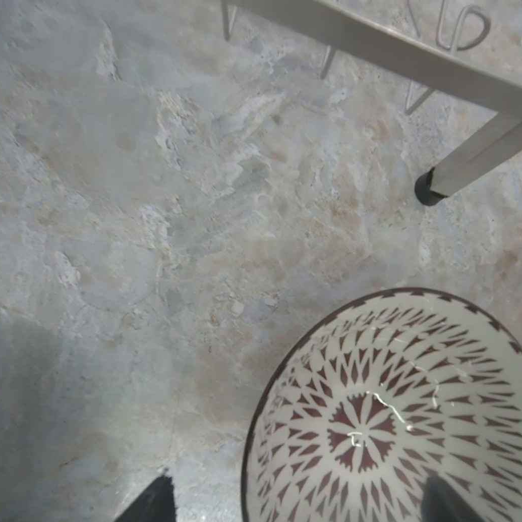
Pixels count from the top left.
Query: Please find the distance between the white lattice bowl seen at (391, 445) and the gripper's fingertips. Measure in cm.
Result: approx. 8.5 cm
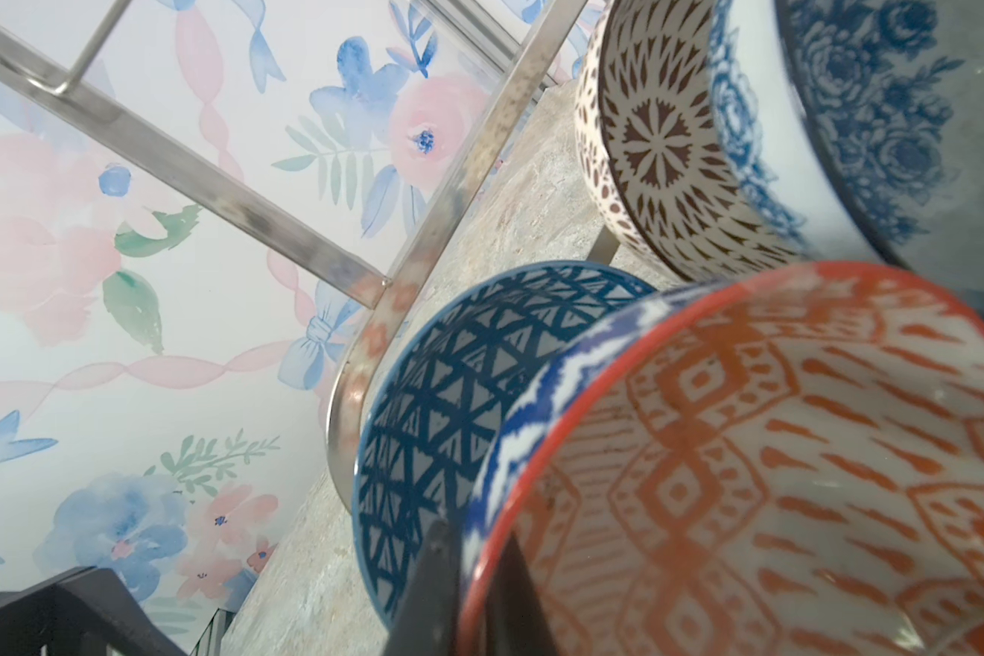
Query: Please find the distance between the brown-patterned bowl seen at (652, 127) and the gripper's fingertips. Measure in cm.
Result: approx. 16.0 cm
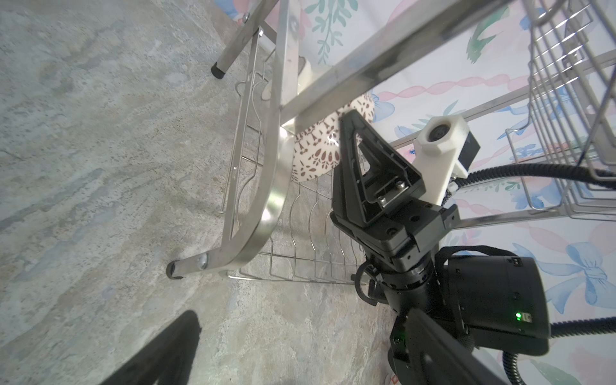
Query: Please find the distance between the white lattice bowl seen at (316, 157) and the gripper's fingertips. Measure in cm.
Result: approx. 10.8 cm
